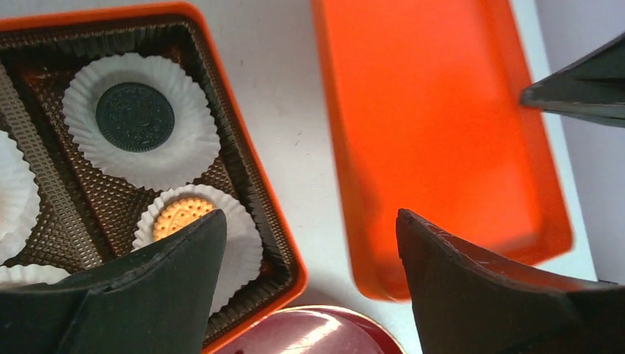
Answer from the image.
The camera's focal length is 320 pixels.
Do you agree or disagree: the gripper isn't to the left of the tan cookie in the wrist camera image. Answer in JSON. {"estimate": "agree"}
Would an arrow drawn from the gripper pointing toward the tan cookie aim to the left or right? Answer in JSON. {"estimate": "left"}
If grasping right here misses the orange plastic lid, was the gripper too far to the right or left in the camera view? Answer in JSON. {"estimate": "left"}
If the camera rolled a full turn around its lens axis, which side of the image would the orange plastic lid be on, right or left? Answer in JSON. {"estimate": "right"}
